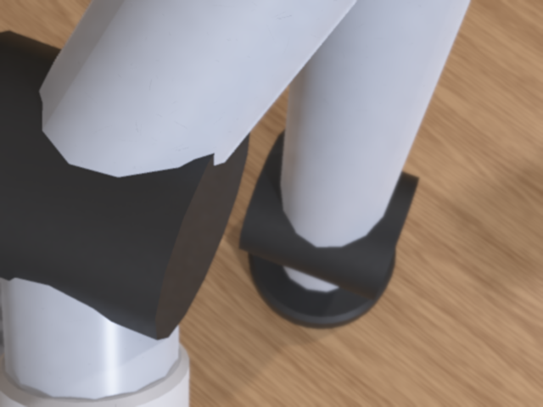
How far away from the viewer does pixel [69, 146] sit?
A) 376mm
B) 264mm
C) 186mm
B
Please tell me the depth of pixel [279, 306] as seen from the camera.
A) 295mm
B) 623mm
B
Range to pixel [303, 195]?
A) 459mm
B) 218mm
A
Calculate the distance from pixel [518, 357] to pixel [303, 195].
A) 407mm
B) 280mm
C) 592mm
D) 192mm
B
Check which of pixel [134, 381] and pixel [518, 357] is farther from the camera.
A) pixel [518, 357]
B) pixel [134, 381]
A
